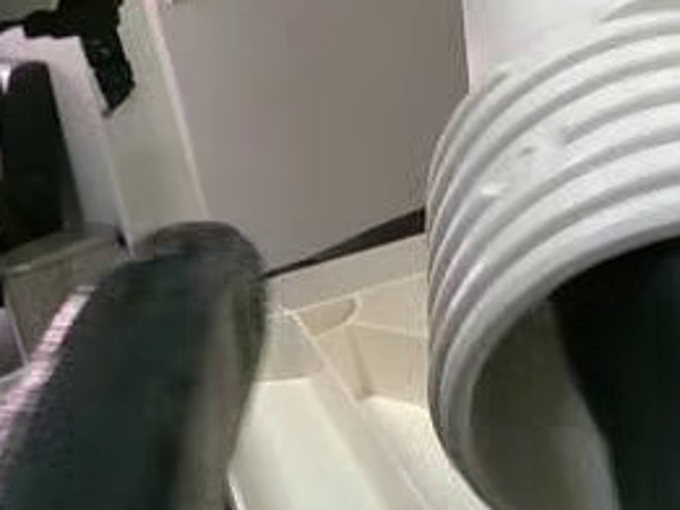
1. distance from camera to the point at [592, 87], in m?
0.085
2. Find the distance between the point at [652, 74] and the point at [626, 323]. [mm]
21
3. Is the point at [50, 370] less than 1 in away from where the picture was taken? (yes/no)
No
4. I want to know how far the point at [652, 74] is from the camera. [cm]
8.2
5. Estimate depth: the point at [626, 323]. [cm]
7.6
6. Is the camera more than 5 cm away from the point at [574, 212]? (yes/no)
Yes
